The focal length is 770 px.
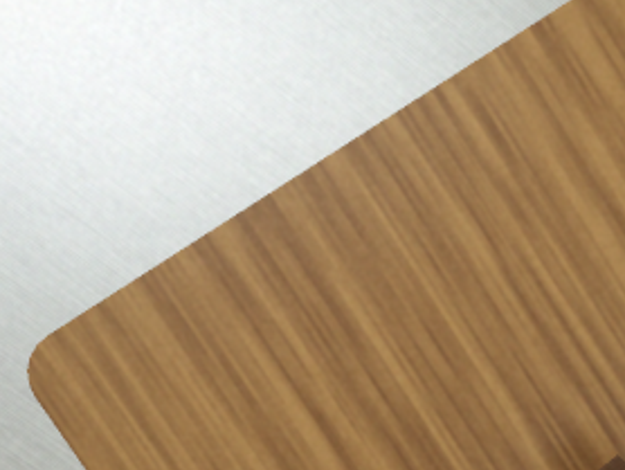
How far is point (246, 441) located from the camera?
9.77 inches

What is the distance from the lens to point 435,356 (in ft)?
0.79

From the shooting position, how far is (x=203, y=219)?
250 mm

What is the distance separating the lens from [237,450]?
24.9 cm

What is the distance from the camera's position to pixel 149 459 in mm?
252

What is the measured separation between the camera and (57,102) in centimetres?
25.6

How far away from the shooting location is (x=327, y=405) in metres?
0.24

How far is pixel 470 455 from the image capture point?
0.24 meters

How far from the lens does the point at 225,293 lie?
249 mm
